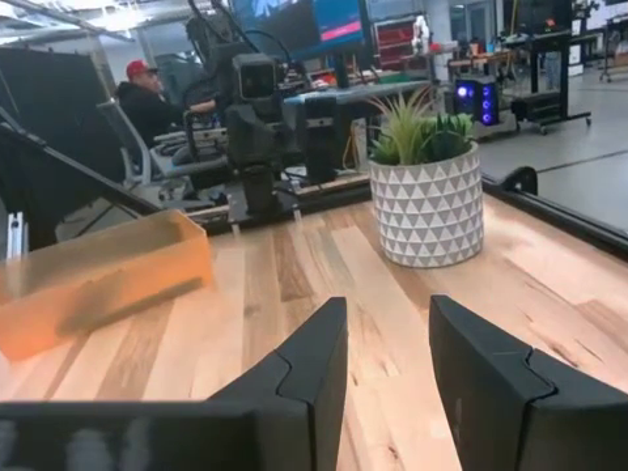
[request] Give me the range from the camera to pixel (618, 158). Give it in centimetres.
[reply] Approximately 311.3 centimetres.
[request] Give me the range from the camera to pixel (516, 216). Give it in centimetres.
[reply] Approximately 56.7 centimetres.
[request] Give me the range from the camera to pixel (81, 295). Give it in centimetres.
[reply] Approximately 49.2 centimetres.
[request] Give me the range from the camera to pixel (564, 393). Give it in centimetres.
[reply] Approximately 5.6 centimetres.
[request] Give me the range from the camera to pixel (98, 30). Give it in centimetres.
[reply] Approximately 406.8 centimetres.
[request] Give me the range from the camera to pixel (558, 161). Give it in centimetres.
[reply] Approximately 332.1 centimetres.
